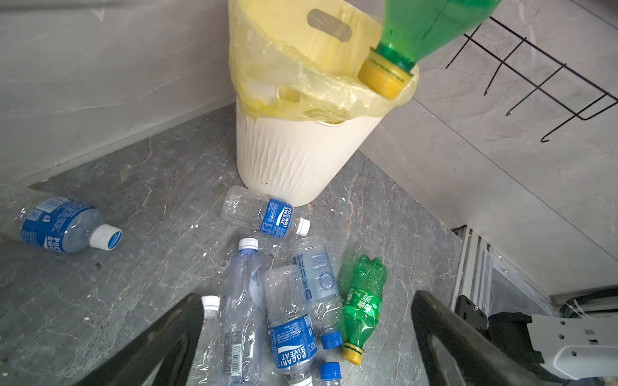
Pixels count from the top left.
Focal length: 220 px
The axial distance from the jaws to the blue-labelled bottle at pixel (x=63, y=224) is 0.170 metres.
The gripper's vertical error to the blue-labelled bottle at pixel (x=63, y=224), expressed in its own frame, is 0.083 metres down.
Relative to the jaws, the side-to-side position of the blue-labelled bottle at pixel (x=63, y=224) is 0.315 metres to the left.
